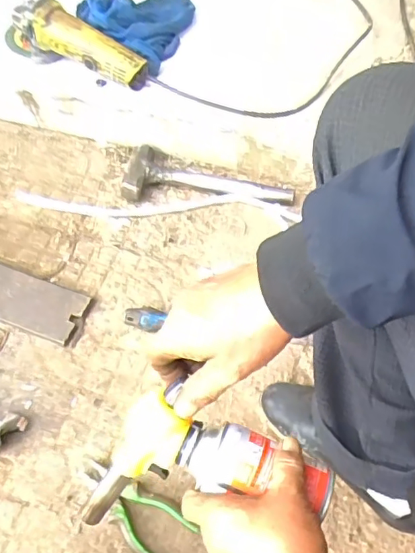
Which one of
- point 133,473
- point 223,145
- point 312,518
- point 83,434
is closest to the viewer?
point 312,518

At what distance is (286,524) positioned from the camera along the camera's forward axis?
34.0cm

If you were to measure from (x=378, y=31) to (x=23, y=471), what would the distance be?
3.154ft

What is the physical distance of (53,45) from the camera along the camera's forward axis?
992mm

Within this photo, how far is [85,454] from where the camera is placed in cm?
73.0

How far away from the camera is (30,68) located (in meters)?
1.031

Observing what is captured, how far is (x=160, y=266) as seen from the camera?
2.936 feet

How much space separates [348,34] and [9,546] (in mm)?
1113

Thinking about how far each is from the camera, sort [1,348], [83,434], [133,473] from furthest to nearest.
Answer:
1. [1,348]
2. [83,434]
3. [133,473]

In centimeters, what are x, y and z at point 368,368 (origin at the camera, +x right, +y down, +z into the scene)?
(15.7, 8.9, 50.7)

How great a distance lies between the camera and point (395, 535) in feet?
2.056

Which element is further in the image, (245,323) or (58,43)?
(58,43)

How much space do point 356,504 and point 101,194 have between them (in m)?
0.673

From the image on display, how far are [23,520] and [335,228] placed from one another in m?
0.599

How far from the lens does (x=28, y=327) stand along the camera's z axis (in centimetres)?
84.3

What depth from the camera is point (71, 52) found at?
983mm

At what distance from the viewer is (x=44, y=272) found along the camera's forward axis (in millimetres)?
912

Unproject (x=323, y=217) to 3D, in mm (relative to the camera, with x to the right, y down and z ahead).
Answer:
(74, -37, 338)

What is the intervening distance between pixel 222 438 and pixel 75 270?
0.549 m

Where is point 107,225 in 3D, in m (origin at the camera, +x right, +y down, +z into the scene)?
(-0.174, -0.087, 0.949)

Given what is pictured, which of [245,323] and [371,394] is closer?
[245,323]

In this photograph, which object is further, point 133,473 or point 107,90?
point 107,90

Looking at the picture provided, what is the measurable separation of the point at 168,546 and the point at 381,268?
50.5cm
